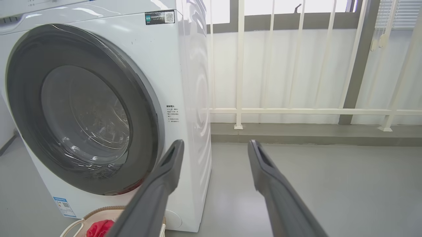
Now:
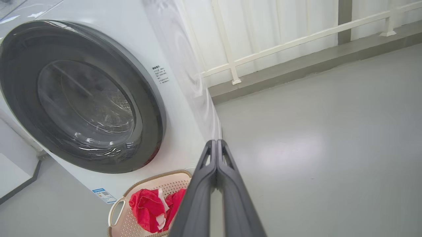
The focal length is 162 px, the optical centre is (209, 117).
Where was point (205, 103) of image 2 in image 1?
[204, 145]
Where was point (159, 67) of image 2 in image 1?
[173, 107]
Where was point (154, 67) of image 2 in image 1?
[168, 106]
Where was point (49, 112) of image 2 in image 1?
[46, 107]
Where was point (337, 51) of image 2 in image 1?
[336, 130]
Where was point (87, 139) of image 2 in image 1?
[73, 147]
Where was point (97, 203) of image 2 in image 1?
[52, 211]
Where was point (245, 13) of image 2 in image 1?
[263, 70]
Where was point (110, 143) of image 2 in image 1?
[94, 157]
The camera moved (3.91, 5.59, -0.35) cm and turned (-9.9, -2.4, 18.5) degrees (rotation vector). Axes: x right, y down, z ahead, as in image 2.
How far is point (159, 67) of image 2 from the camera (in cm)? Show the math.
Same point in image 1: (173, 107)
Lens distortion: small
Without the rotation = (173, 107) rotated by (9.9, 2.4, -18.5) degrees = (173, 90)
Shift in y = 90 − 67 = 23 px
Pixels from centre = 90 − 117 = -27 px
Depth = (focal length × move down − pixels from centre × move ahead) / shift = (162 × 5.59 − (-27) × (-0.35)) / 23 = (905.58 − 9.45) / 23 = 896.13 / 23 = 39.0 cm
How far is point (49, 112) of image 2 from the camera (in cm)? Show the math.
Same point in image 1: (46, 107)
Lens distortion: too large to triangulate
Estimated depth ≈ 48.4 cm
